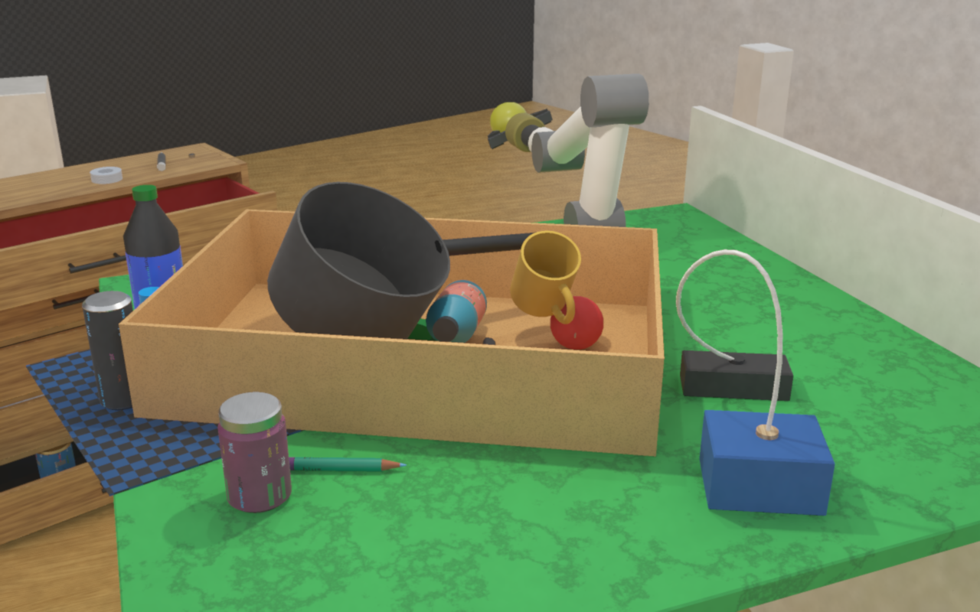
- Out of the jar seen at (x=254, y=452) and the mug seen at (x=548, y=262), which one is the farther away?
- From the camera's viewpoint, the farther of the jar seen at (x=254, y=452) and the mug seen at (x=548, y=262) is the mug.
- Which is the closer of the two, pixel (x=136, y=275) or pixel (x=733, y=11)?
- In the depth comparison of pixel (x=136, y=275) and pixel (x=733, y=11), the closer one is pixel (x=136, y=275).
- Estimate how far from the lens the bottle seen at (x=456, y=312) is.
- The bottle seen at (x=456, y=312) lies at roughly 1.22 meters from the camera.
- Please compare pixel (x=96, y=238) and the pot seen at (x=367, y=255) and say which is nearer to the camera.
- Looking at pixel (x=96, y=238) and the pot seen at (x=367, y=255), the camera sits closer to the pot seen at (x=367, y=255).
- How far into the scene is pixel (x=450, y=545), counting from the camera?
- Relative to the camera, pixel (x=450, y=545) sits at a depth of 0.94 meters.
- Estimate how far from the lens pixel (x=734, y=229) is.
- The distance from the camera to pixel (x=734, y=229) comes out to 1.75 meters.
